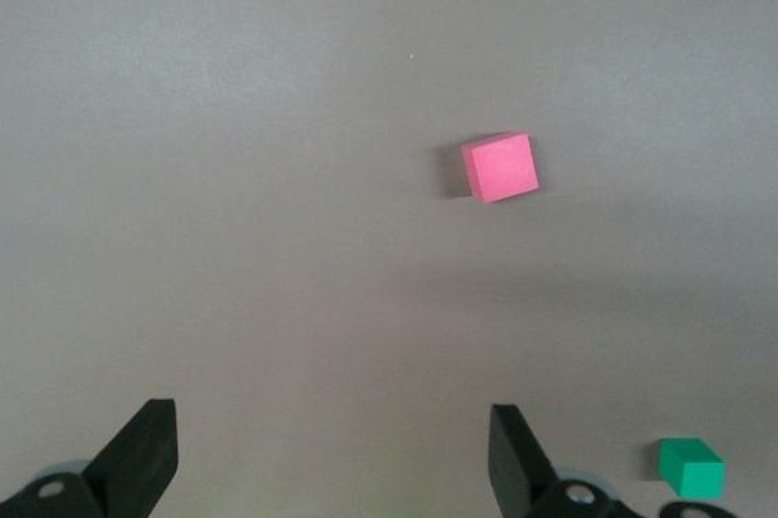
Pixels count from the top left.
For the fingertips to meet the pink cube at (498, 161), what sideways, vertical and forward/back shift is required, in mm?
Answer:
145 right; 101 up; 397 forward
